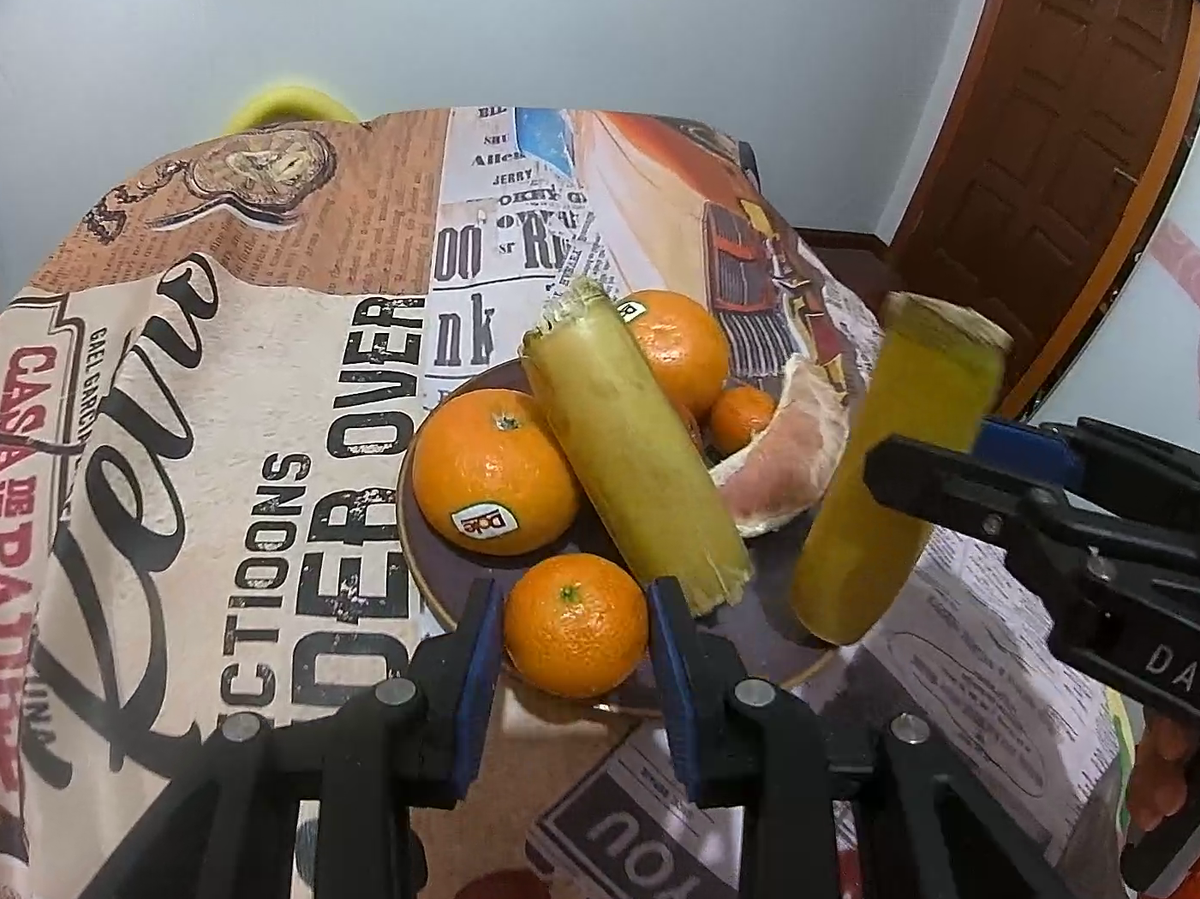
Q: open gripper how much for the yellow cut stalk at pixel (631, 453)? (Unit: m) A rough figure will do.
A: 0.04 m
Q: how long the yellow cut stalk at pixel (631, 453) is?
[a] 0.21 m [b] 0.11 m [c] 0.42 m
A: b
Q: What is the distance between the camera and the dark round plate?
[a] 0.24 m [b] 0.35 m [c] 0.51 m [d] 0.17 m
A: d
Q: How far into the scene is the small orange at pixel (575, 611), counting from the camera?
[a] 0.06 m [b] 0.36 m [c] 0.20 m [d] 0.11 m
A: d
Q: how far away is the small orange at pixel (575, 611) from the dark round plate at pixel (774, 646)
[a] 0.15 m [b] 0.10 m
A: b
